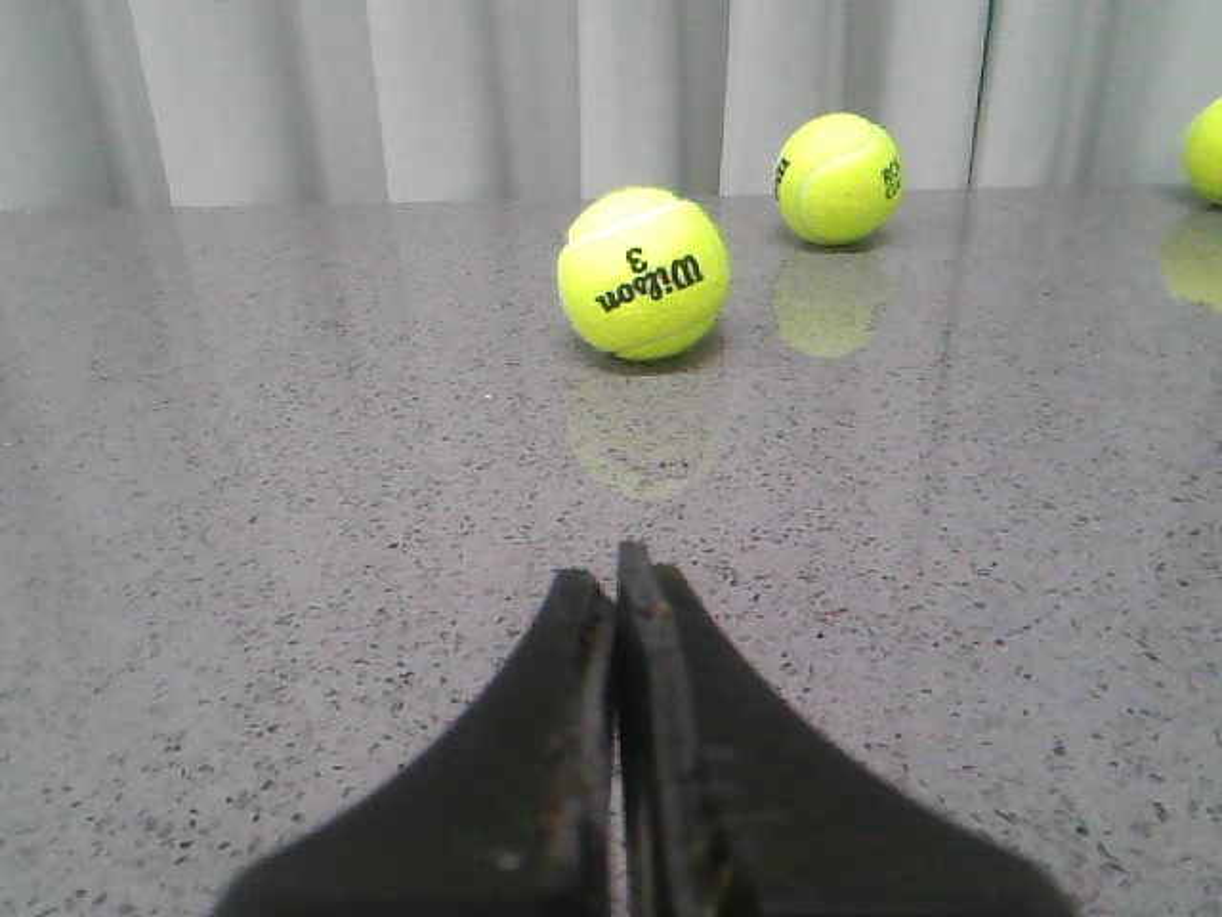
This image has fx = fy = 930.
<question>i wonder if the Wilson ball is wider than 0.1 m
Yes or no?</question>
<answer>no</answer>
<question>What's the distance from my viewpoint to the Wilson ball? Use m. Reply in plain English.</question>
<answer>That's 0.359 m.</answer>
